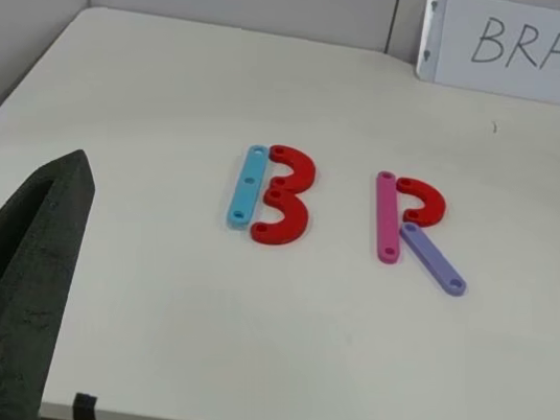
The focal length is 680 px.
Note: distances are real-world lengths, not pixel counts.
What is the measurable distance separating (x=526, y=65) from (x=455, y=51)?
0.304ft

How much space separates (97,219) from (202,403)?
194mm

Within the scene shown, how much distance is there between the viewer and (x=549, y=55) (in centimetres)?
84.0

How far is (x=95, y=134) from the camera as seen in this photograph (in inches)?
25.51

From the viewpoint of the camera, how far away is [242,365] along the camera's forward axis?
1.501ft

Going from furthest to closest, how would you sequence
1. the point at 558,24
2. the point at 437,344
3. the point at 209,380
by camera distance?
the point at 558,24
the point at 437,344
the point at 209,380

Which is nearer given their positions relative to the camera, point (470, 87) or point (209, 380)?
point (209, 380)

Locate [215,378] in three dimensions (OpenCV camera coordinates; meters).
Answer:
(-0.041, 0.110, 0.447)

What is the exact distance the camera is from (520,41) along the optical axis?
2.750 feet

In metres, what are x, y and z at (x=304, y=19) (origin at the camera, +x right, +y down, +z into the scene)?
(0.033, -0.249, 0.873)

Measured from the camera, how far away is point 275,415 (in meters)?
0.429

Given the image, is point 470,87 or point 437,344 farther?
point 470,87

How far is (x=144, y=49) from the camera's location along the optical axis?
79.9 cm

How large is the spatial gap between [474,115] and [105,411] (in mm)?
546

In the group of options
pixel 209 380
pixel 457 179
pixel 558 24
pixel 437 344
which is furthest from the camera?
pixel 558 24

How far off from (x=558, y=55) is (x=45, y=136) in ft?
2.041

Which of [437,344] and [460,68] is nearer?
[437,344]

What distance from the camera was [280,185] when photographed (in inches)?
23.99

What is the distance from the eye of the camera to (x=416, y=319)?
50.9 cm

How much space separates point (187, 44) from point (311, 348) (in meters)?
0.481

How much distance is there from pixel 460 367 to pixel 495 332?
50 mm

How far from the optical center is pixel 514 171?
2.271 feet

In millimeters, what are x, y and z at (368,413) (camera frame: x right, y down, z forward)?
(58, 131, 439)
